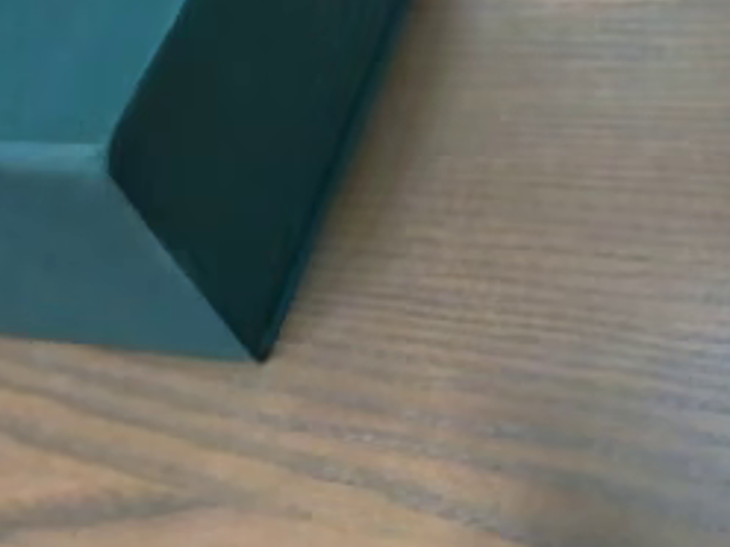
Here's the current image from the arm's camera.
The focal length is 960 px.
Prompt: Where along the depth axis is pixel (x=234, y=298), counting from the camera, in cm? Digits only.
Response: 23.9

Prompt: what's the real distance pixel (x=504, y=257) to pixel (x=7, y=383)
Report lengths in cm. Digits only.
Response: 14.3

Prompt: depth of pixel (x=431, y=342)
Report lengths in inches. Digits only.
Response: 9.5

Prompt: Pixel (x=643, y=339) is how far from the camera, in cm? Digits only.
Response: 22.2

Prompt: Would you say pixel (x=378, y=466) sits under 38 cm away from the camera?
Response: Yes.

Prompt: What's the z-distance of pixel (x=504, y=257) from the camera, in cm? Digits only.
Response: 24.9

